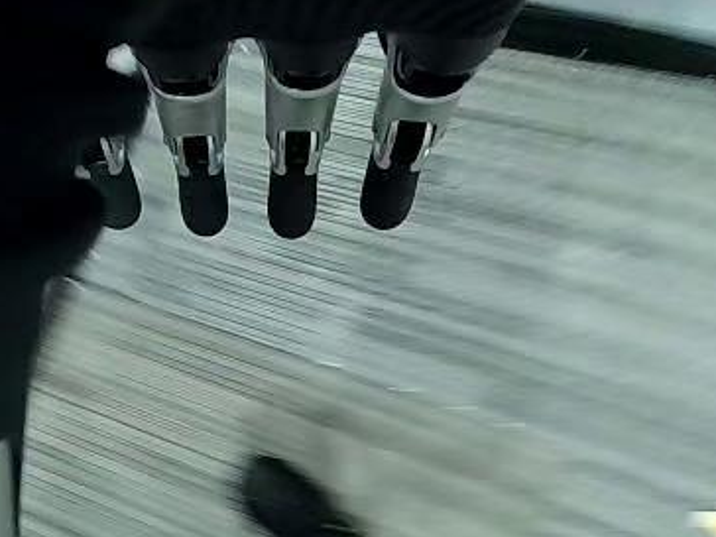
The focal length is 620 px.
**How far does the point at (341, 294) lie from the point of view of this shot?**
26.0 in

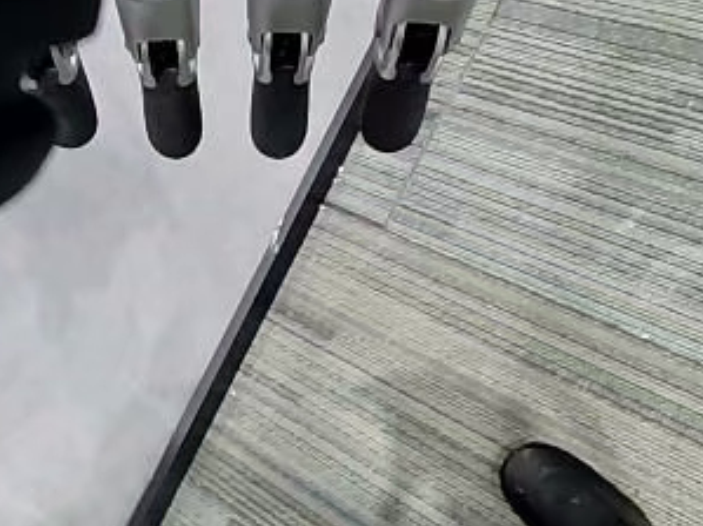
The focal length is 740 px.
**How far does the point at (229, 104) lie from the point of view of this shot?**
21.7 in

